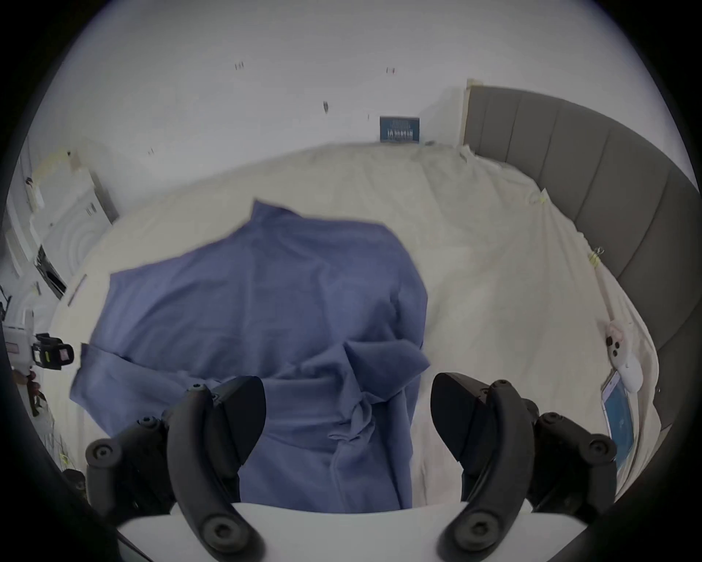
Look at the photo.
1. From the camera's point of view, is the surface at <334, 213> or the surface at <318, 412> farther away?
surface at <334, 213>
2. What's the distance to the surface at <246, 277> from the camera position? (in metres) Roughly is fine. Number only.
0.25
3. What's the front-to-back distance from the surface at <337, 430> to the surface at <518, 241>, relative to the camera? (in metres) Roughly is fine. Number only.
0.10
